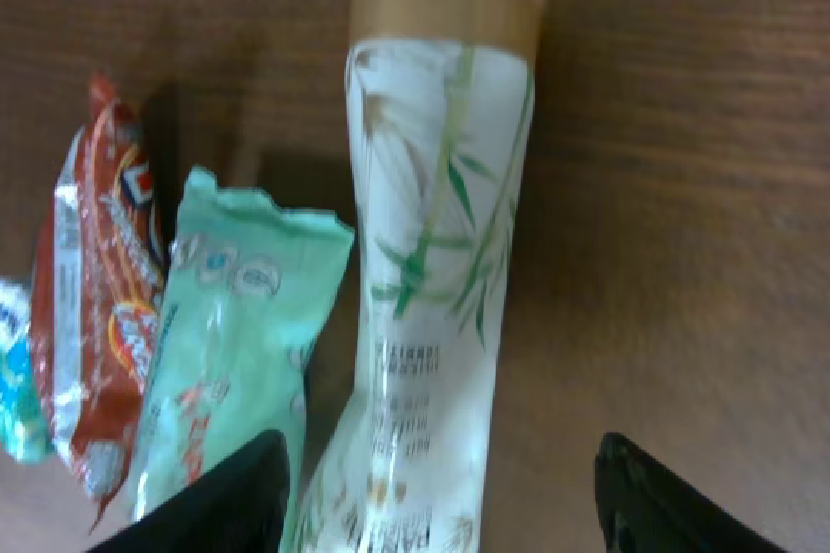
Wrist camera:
- To get the pale green packet seen at column 262, row 254 centred in the shot as soon as possible, should the camera turn left or right?
= left
- To bring the pale green packet seen at column 262, row 254 horizontally closer to the bamboo-print tube, is moving it leftward in the image the wrong way?
= yes
